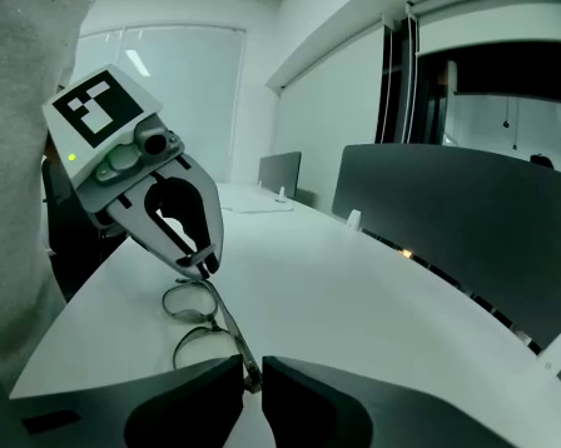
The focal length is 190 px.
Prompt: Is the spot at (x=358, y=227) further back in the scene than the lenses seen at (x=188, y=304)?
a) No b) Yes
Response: b

